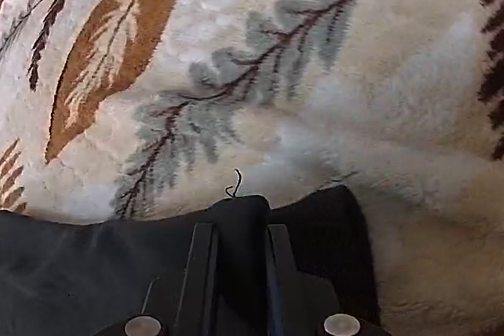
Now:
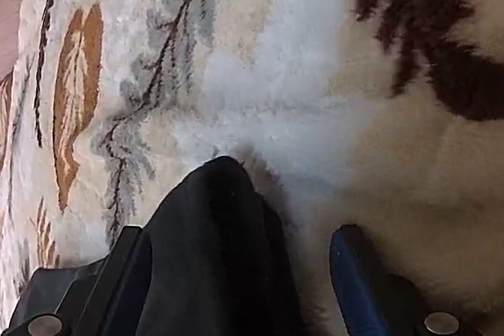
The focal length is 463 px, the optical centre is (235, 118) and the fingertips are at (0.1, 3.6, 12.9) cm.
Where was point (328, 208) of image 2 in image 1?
[419, 227]
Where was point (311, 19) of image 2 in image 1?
[440, 86]
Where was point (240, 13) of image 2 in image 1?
[369, 55]
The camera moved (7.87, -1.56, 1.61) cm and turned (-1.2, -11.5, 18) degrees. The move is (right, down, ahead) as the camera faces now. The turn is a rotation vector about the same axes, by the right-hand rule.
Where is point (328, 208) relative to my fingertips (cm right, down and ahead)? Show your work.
Match in image 1: (419, 227)
Lens distortion: too large to triangulate
Depth by eye: about 12.0 cm
Right of the camera = (x - centre x) * depth / focal length = (328 - 235) * 12.0 / 463 = 2.4 cm
Down from the camera = (y - centre y) * depth / focal length = (208 - 118) * 12.0 / 463 = 2.3 cm
From the fingertips = (right, down, depth) - fingertips = (2.4, 2.3, 12.0) - (0.1, 3.6, 12.9) = (2.3, -1.3, -0.9) cm
Between the fingers? maybe
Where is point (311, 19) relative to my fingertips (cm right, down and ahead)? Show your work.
Match in image 1: (440, 86)
Lens distortion: too large to triangulate
Depth by eye: about 12.8 cm
Right of the camera = (x - centre x) * depth / focal length = (311 - 235) * 12.8 / 463 = 2.1 cm
Down from the camera = (y - centre y) * depth / focal length = (19 - 118) * 12.8 / 463 = -2.7 cm
From the fingertips = (right, down, depth) - fingertips = (2.1, -2.7, 12.8) - (0.1, 3.6, 12.9) = (2.0, -6.3, -0.1) cm
Between the fingers? no
